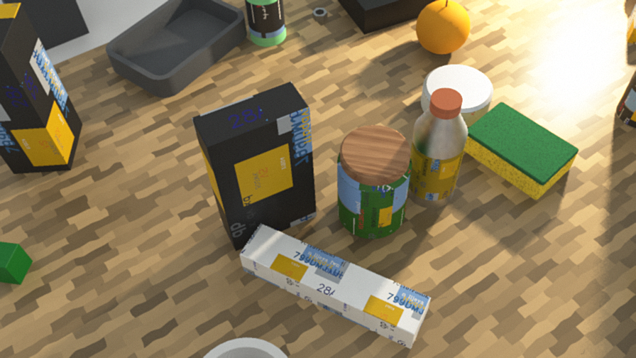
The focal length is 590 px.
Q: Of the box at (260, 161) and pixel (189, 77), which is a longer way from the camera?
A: pixel (189, 77)
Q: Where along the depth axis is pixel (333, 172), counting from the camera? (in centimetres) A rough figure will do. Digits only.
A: 69
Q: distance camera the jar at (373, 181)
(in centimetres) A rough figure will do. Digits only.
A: 55
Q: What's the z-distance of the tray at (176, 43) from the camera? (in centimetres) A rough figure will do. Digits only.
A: 84
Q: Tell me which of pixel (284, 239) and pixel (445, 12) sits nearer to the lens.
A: pixel (284, 239)
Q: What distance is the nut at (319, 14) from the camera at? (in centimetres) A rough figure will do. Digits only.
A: 87
